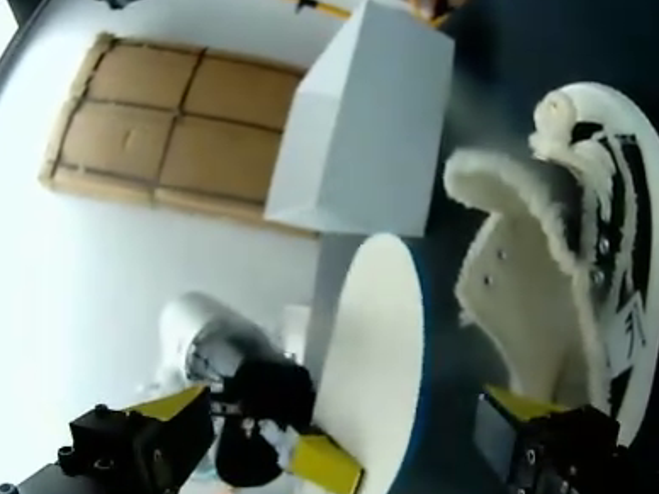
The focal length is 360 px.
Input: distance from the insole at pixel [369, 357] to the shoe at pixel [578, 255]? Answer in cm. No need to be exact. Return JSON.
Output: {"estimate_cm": 11}
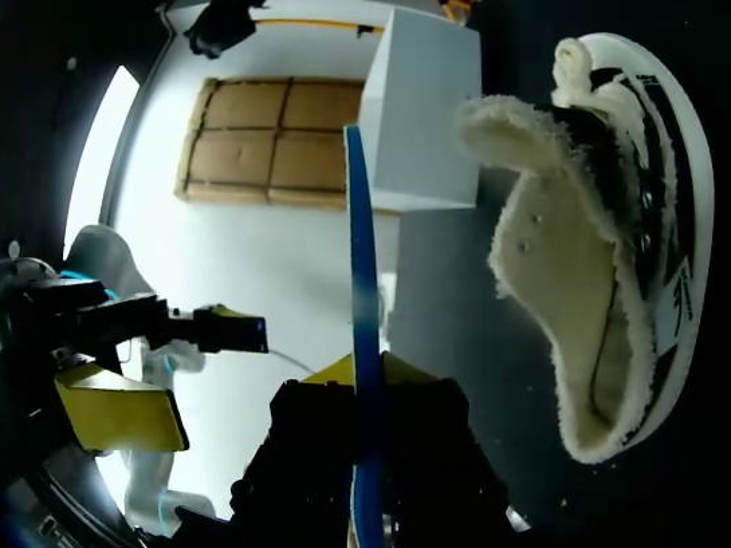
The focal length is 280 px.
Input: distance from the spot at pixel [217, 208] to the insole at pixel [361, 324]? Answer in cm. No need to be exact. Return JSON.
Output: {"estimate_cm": 167}
